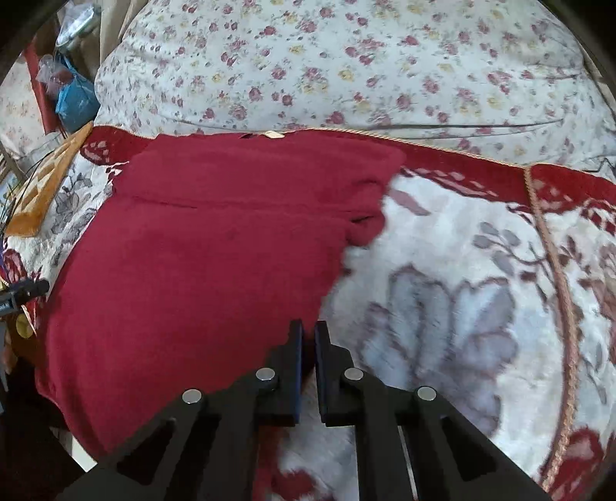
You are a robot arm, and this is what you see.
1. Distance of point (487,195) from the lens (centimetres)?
23.3 cm.
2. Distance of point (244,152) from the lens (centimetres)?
24.8 cm.
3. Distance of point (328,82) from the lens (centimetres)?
30.7 cm.
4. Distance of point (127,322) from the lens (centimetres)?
12.6 cm.
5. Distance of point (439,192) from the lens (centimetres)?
23.1 cm.
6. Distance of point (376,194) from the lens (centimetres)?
18.1 cm.
